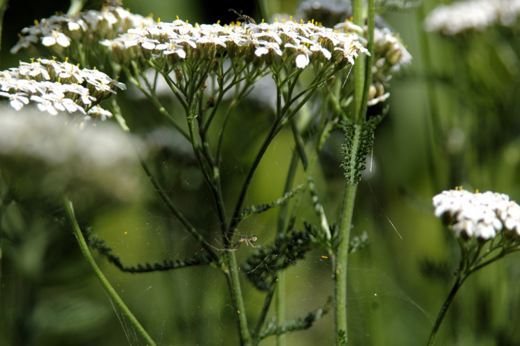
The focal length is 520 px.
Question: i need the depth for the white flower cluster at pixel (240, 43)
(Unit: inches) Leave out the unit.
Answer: 5.5

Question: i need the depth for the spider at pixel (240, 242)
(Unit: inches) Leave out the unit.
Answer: 5.9

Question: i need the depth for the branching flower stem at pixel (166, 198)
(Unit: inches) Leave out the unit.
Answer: 6.0

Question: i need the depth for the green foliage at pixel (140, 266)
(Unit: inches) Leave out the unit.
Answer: 5.5

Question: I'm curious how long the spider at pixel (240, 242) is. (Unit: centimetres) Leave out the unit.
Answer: 1.2

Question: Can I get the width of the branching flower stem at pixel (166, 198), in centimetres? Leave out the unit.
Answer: 0.2

